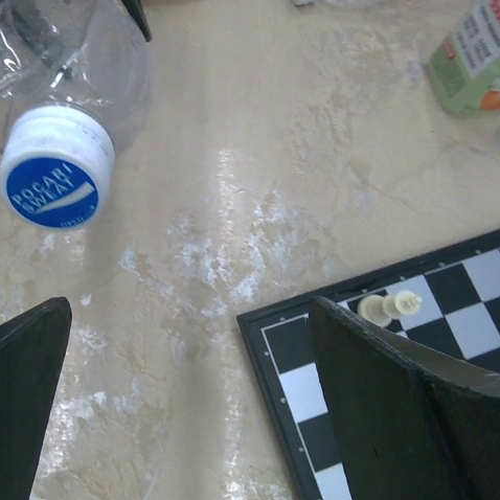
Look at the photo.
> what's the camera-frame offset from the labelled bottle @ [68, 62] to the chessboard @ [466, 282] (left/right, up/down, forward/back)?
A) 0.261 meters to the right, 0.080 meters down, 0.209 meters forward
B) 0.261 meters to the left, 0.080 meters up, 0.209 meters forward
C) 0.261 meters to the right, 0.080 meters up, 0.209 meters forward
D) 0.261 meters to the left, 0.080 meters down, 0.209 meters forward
A
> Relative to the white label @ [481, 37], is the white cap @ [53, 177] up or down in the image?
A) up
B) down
B
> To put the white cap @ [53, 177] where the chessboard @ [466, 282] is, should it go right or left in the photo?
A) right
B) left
A
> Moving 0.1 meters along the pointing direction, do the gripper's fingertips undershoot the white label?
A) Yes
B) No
A
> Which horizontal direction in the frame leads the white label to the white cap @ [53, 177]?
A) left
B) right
A
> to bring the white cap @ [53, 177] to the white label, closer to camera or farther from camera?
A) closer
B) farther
B
